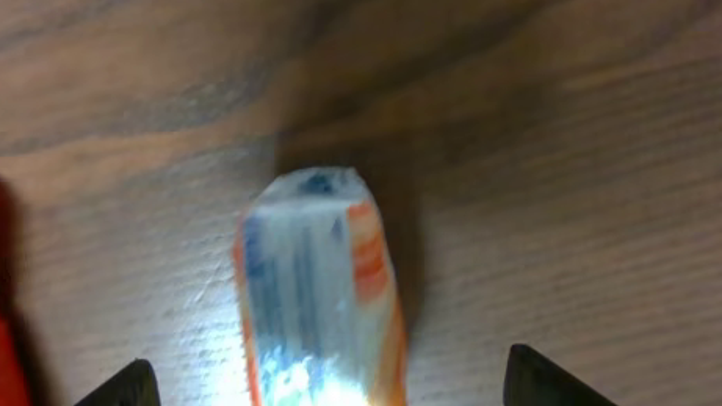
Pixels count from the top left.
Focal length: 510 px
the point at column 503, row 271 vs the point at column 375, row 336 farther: The point at column 503, row 271
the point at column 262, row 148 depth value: 14 cm
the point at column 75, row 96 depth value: 14 cm
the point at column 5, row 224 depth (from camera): 15 cm
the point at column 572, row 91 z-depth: 14 cm
